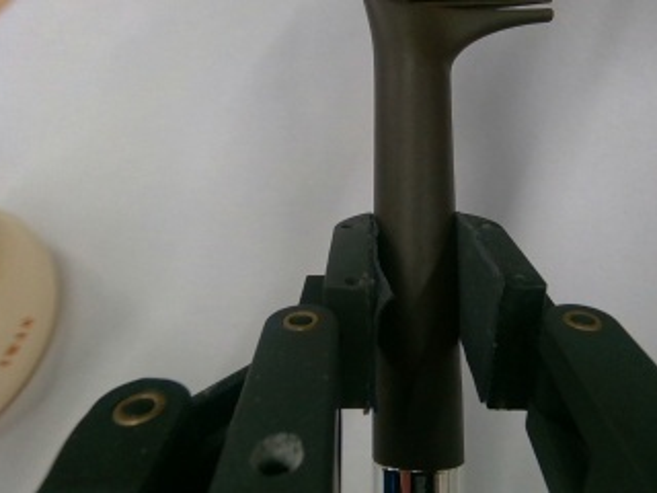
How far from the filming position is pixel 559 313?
2.67 inches

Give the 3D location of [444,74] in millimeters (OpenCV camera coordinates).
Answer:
(25, -37, 95)

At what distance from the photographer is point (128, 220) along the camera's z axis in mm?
211

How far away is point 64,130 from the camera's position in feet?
0.823

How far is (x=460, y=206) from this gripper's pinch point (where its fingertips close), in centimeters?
7.4

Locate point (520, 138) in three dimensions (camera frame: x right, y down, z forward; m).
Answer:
(0.081, -0.045, 0.181)

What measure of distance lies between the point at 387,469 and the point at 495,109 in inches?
6.30

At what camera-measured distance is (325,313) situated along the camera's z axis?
0.072 metres

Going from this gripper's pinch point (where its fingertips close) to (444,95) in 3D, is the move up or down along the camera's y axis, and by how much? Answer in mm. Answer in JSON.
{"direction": "up", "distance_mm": 34}

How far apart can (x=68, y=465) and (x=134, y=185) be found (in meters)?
0.187

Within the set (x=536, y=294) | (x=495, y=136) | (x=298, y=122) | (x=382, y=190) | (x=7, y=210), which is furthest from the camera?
(x=7, y=210)

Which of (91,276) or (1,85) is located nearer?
(91,276)

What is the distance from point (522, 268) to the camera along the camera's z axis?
7.1cm

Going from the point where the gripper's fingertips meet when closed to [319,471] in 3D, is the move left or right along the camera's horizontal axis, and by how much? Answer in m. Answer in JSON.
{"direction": "left", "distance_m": 0.021}

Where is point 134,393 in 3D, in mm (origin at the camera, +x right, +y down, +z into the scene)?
(-27, 20, 64)

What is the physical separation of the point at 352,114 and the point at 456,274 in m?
0.139

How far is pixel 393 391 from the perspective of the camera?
0.085m

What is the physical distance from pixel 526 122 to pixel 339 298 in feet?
0.496

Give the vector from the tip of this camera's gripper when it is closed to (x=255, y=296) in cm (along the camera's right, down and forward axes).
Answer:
(-4.8, 1.8, 6.8)

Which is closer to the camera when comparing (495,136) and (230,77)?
(495,136)

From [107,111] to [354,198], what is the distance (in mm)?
152

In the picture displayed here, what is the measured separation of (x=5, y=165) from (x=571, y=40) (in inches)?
11.49

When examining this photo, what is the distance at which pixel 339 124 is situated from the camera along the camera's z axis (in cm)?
20.7

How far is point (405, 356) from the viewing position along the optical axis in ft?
0.278

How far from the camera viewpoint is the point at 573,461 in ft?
0.191

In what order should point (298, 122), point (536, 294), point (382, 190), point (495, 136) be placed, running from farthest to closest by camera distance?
point (298, 122)
point (495, 136)
point (382, 190)
point (536, 294)
